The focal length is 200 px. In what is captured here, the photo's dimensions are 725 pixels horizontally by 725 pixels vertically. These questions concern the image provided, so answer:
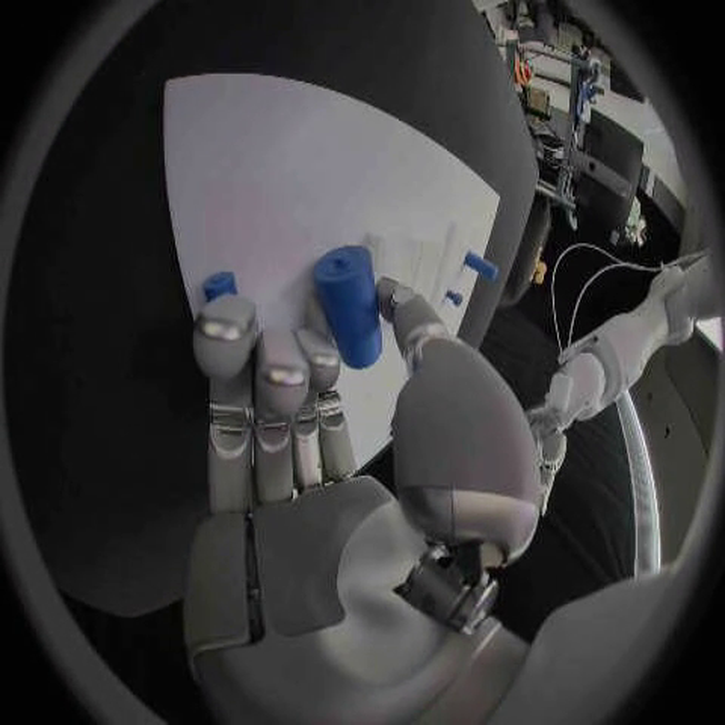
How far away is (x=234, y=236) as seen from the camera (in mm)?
77

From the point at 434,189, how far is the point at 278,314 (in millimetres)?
149

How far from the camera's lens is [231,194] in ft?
0.220

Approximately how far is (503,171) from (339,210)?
0.309 m

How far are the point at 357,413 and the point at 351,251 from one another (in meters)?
0.153

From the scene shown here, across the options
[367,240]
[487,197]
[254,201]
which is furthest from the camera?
[487,197]

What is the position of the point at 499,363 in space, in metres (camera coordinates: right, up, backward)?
(1.153, -0.012, -1.397)

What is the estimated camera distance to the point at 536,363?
60.67 inches

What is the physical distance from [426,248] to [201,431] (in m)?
0.219

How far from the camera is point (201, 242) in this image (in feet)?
0.222

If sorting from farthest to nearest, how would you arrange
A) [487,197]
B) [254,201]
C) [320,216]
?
[487,197] → [320,216] → [254,201]

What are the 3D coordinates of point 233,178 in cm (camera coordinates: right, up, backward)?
(-5.3, 6.3, -6.4)

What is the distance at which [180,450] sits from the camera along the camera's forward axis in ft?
0.350

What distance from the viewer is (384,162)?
0.104m

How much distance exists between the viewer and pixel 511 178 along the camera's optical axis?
0.782 feet

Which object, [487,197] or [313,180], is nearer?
[313,180]

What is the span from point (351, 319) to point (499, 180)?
311mm

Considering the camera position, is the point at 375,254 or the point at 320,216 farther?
the point at 375,254

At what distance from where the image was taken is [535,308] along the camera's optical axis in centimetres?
203.2

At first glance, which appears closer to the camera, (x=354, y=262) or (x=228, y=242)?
(x=228, y=242)

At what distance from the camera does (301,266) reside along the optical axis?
108 mm

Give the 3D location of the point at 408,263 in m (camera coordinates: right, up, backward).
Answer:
(0.045, 0.068, -0.163)

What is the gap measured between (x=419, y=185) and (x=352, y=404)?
173 mm
